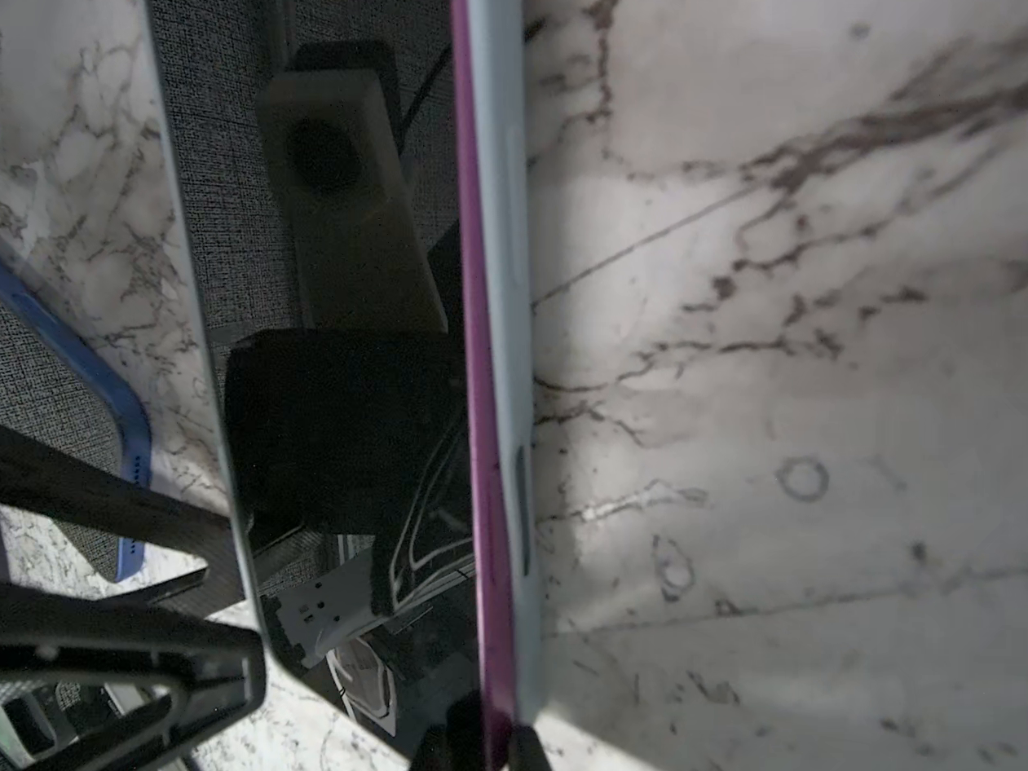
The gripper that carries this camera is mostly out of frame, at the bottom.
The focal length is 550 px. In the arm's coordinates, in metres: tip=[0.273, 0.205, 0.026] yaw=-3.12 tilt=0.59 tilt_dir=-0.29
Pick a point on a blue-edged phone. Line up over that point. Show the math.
Blue-edged phone: at (1, 341)
Where the gripper would land: (477, 758)
Gap right in the image ≈ -0.175 m
Gap up in the image ≈ 0.056 m
Image right, in the arm's axes = (cos(yaw), sin(yaw)) = (cos(-3.12), sin(-3.12)) = (-1.000, -0.022)
Image up, in the arm's axes = (-sin(yaw), cos(yaw)) = (0.022, -1.000)
Move = gap right * image right + gap up * image up = -0.175 * (-1.000, -0.022) + 0.056 * (0.022, -1.000) = (0.176, -0.052) m
New position = tip + move = (0.273, 0.205) + (0.176, -0.052) = (0.449, 0.153) m
Length of the move = sqrt(0.176^2 + (-0.052)^2) = 0.184 m
Lined up already (within 0.02 m)? 0.184 >= 0.02, so no
